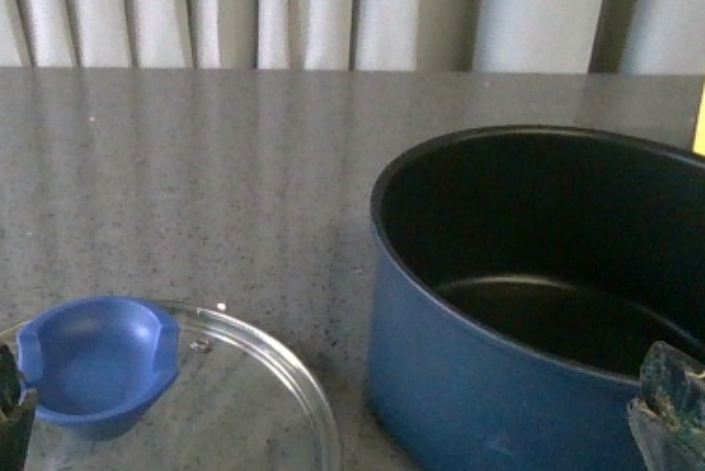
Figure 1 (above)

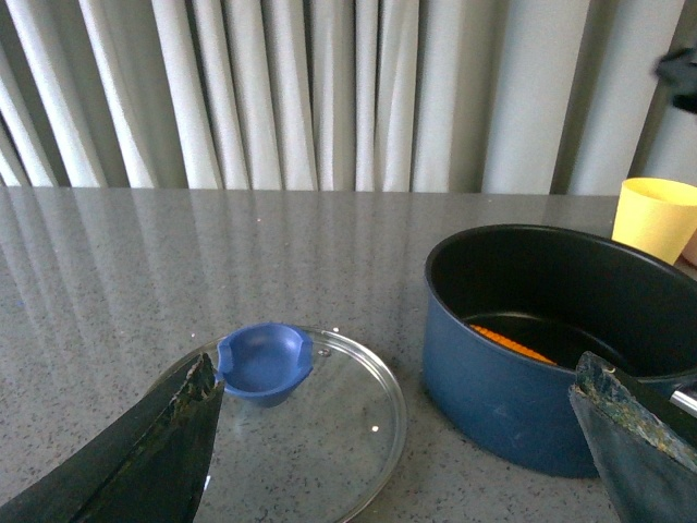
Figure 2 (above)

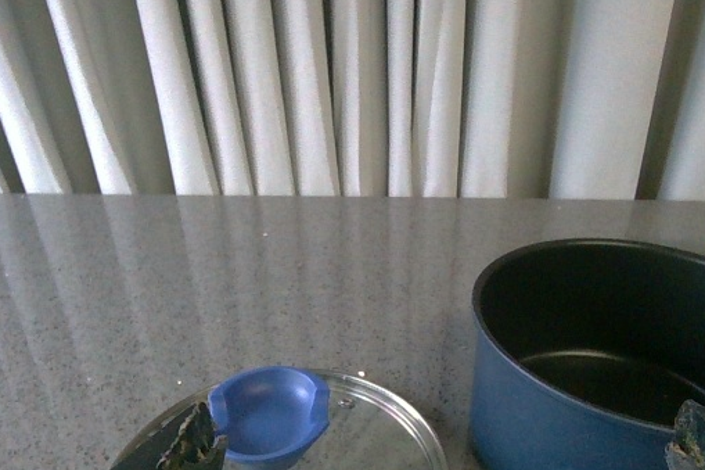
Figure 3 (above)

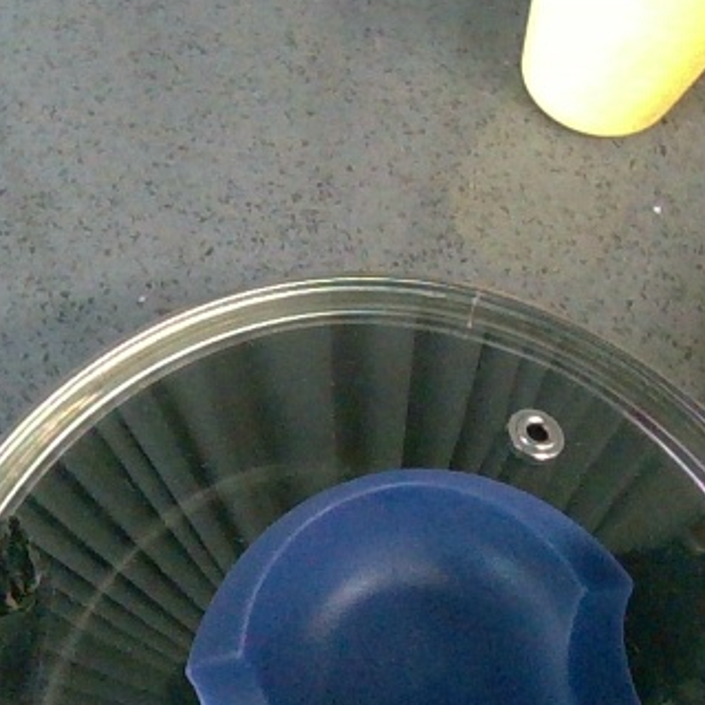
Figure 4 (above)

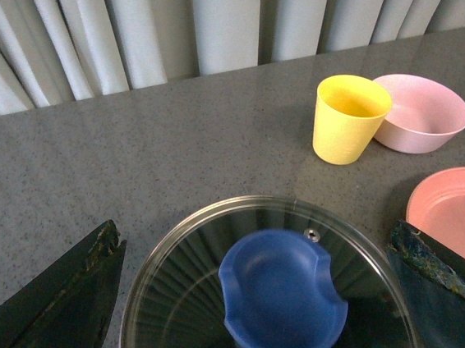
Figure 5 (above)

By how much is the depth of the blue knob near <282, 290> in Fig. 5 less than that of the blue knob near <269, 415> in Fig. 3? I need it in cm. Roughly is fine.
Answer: 11 cm.
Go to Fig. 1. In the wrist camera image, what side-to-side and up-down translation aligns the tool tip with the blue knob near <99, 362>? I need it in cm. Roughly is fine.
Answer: Left: 6 cm, down: 11 cm.
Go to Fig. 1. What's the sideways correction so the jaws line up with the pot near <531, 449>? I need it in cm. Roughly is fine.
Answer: Right: 8 cm.
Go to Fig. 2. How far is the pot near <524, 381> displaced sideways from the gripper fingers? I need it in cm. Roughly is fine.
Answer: Right: 8 cm.
